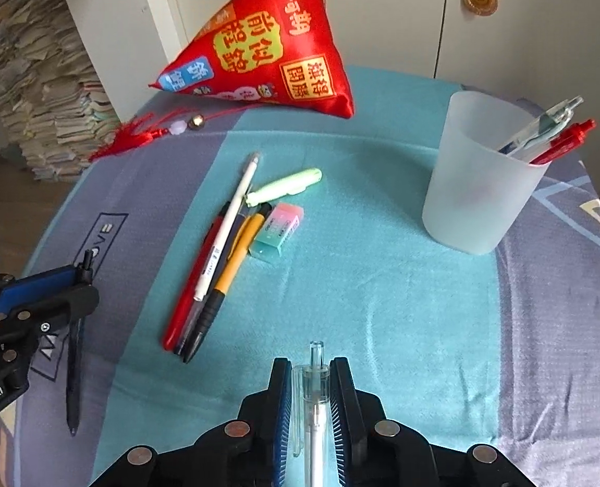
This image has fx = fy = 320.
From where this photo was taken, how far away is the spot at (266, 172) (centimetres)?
Around 27.6 centimetres.
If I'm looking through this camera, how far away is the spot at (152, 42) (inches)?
Looks like 21.0 inches.
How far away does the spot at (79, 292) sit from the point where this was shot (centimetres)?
Somewhere near 13.8 centimetres.
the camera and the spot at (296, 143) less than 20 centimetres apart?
No
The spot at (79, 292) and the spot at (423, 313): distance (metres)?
Close to 0.203 metres.
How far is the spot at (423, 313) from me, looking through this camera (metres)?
0.192 metres from the camera.
